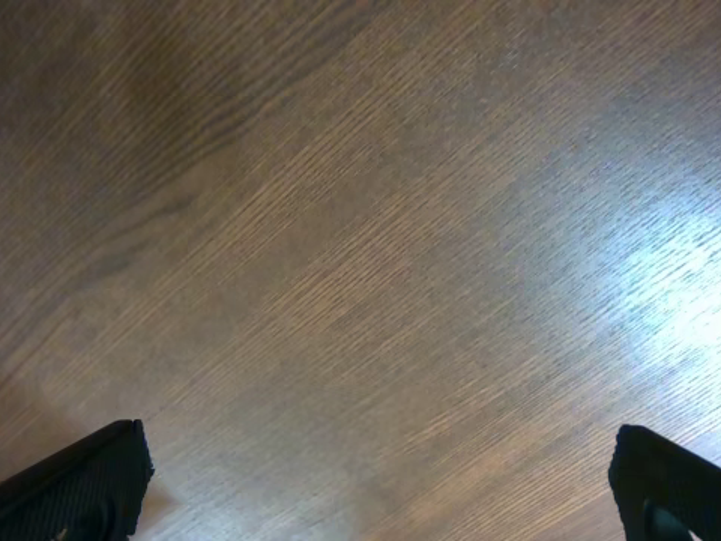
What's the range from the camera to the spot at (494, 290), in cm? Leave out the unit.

25.6

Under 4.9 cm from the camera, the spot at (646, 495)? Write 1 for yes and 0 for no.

0

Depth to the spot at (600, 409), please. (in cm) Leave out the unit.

27.2

